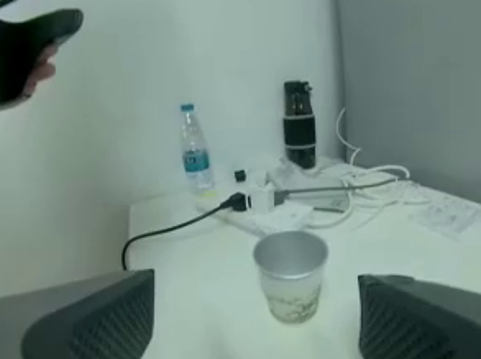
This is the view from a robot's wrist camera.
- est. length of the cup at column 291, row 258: 96 mm
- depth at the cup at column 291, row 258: 269 mm
